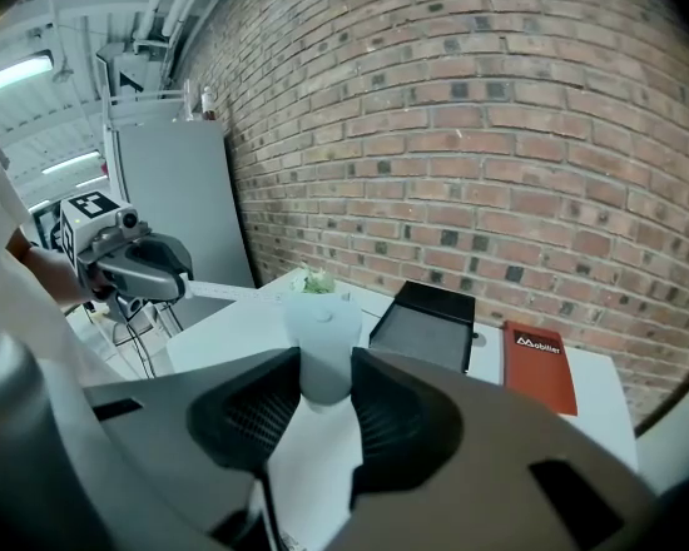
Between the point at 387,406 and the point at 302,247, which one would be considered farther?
the point at 302,247

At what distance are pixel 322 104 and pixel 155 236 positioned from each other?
585mm

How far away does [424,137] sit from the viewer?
36.7 centimetres

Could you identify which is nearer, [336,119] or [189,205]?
[336,119]

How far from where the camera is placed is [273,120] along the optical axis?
1.880ft

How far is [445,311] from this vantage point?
444 millimetres

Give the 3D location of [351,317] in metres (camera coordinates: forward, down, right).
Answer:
(0.125, 0.028, 0.005)

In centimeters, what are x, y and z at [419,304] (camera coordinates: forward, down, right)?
(47.3, 7.7, 19.1)

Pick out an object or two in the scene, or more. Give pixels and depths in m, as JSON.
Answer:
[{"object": "case", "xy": [322, 333], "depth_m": 0.116}]

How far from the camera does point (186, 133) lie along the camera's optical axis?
540 millimetres

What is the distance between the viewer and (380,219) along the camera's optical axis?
0.540m

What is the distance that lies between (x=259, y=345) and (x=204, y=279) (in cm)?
63.0

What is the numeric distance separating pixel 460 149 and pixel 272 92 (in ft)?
2.325

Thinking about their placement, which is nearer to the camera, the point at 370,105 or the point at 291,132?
the point at 370,105

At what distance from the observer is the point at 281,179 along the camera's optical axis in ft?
2.266

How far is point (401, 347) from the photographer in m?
0.381

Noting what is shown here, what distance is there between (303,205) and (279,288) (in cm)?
33.4

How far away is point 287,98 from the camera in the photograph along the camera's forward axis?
49.4 cm
